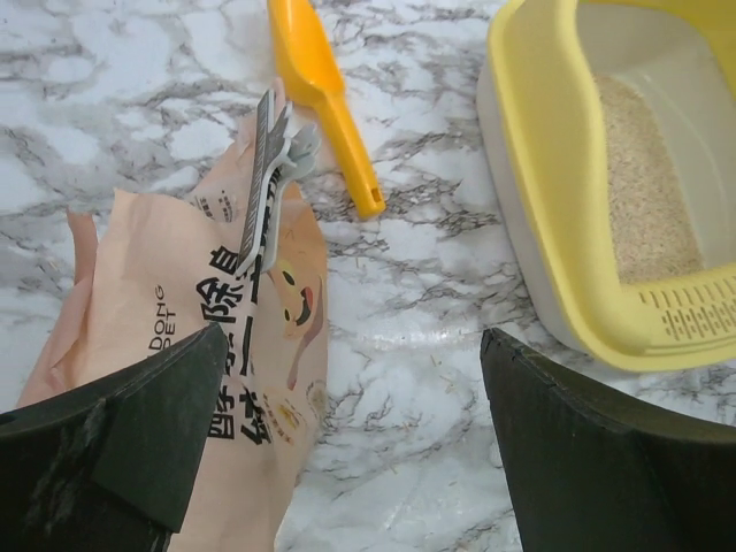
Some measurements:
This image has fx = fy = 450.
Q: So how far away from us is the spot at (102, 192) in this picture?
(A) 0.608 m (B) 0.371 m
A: (B) 0.371 m
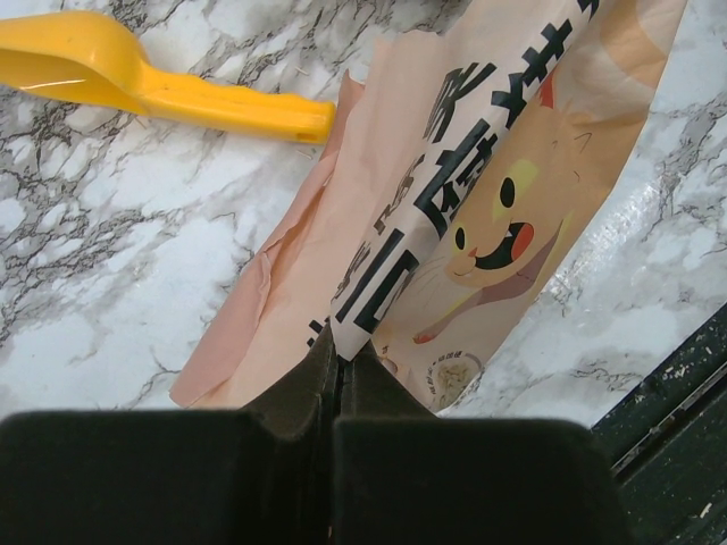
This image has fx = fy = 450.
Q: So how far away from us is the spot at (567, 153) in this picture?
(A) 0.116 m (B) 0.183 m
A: (B) 0.183 m
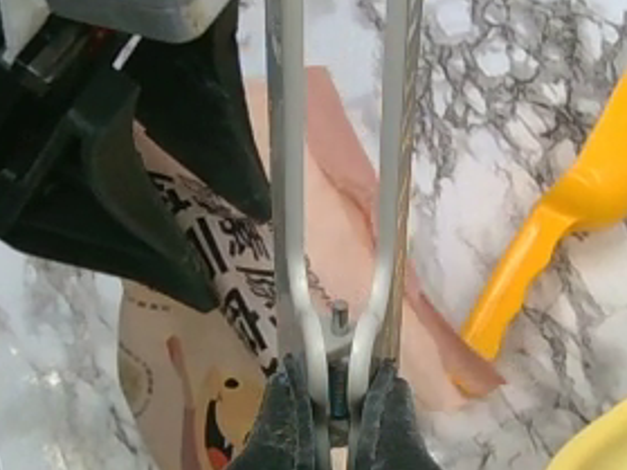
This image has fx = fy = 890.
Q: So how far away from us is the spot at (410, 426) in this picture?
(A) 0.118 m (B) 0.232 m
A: (A) 0.118 m
